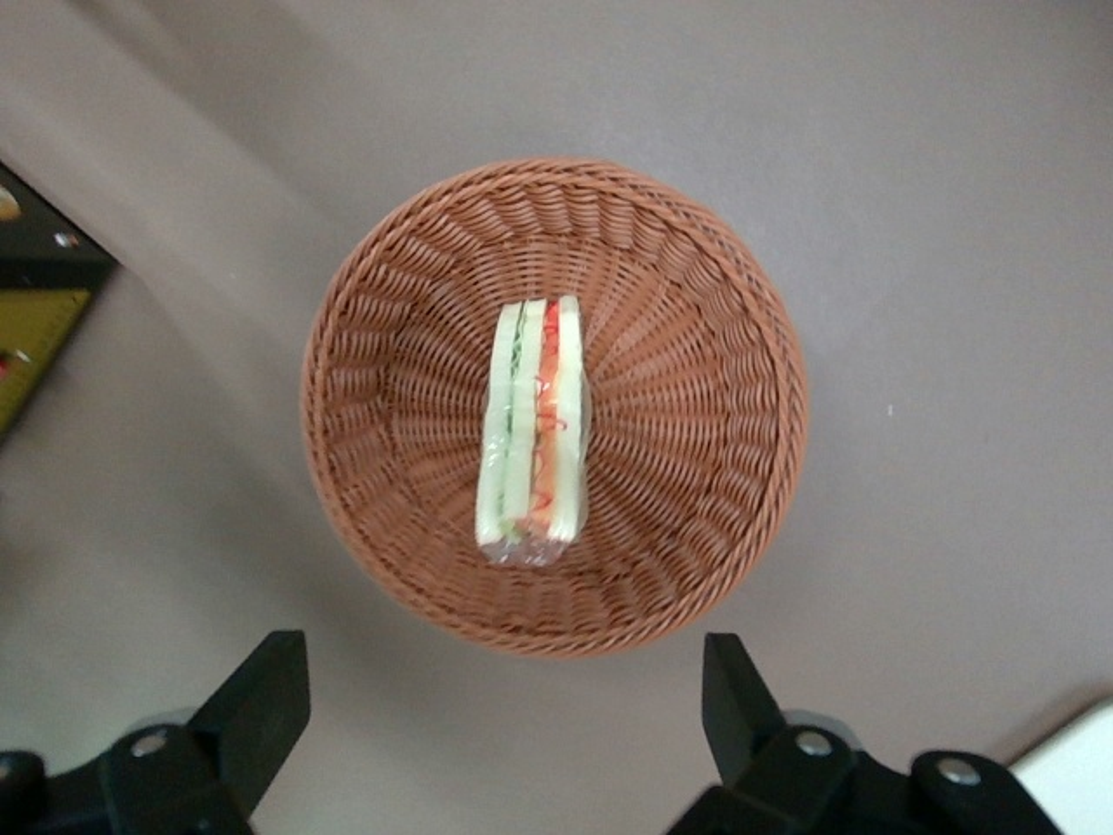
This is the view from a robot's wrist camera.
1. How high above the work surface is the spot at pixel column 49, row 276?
It's 5.4 centimeters up.
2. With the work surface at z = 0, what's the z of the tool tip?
The tips are 28.3 centimeters up.
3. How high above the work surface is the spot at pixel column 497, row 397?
It's 7.6 centimeters up.
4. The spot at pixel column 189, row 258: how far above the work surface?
Its height is 0.0 centimeters.
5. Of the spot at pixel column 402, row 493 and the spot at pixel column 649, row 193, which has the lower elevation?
The spot at pixel column 402, row 493 is lower.
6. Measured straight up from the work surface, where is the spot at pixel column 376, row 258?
Its height is 5.4 centimeters.
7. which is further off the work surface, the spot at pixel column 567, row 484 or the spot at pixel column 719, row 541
It's the spot at pixel column 567, row 484.
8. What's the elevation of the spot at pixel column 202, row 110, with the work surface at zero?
Its height is 0.0 centimeters.
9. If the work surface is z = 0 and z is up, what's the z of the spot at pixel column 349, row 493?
Its height is 4.4 centimeters.
